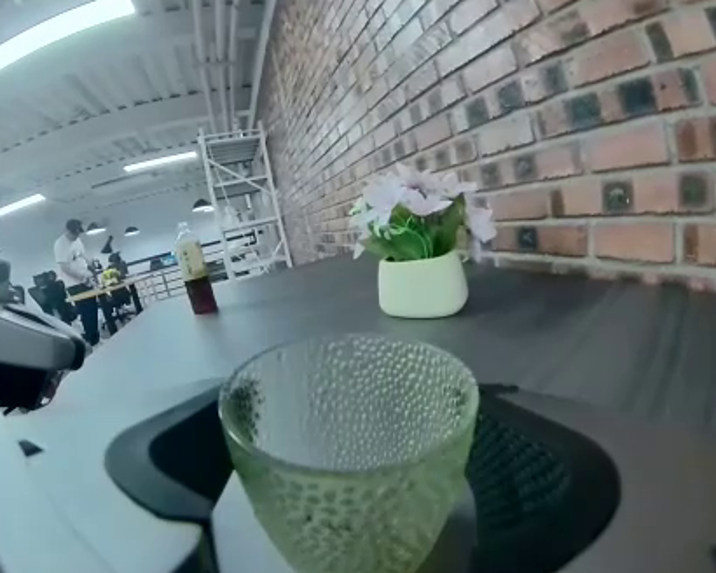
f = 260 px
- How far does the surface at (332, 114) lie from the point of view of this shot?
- 0.896 metres
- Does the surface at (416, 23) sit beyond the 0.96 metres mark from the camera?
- No
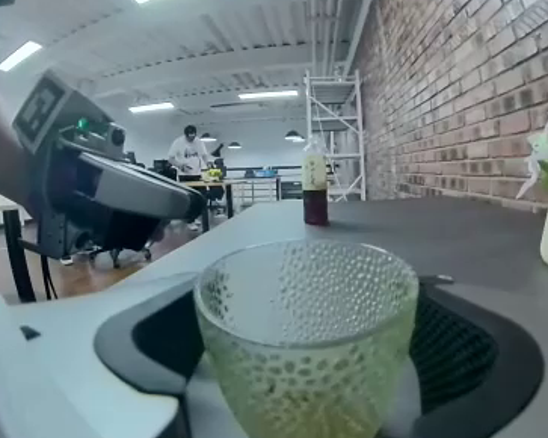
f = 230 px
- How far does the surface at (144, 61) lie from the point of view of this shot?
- 3.352 metres
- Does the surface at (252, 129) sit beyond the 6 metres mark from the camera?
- No
